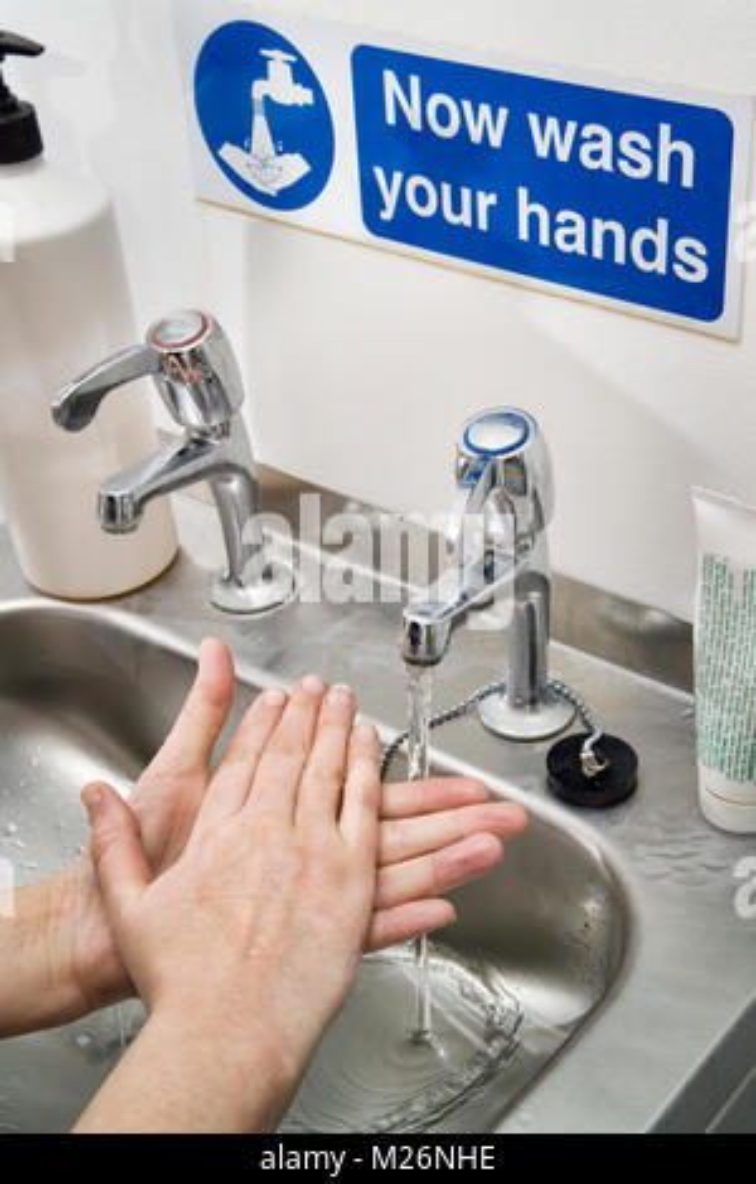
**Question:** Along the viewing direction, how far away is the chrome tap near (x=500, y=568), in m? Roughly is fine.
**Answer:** 1.19 m

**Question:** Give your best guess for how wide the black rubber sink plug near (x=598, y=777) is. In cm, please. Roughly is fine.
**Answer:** 5 cm

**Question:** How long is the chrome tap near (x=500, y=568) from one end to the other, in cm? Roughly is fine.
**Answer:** 16 cm

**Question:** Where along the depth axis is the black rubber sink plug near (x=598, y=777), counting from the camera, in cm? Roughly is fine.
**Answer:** 124 cm

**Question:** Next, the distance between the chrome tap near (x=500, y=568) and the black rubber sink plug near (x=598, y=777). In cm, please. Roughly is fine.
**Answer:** 13 cm

